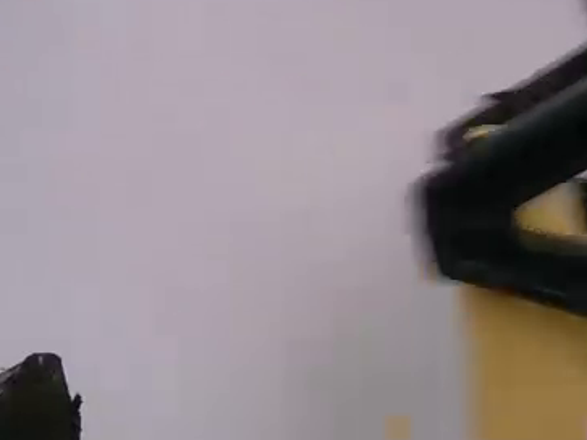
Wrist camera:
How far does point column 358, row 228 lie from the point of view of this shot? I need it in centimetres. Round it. Roughly 31 centimetres
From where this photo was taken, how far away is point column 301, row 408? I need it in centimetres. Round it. Roughly 26 centimetres
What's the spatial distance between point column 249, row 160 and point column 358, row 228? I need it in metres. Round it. Roughly 0.06 metres
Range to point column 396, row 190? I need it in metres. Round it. Roughly 0.32 metres
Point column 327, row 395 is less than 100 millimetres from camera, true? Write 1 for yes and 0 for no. 0
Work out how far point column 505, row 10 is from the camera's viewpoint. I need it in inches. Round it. Roughly 16 inches
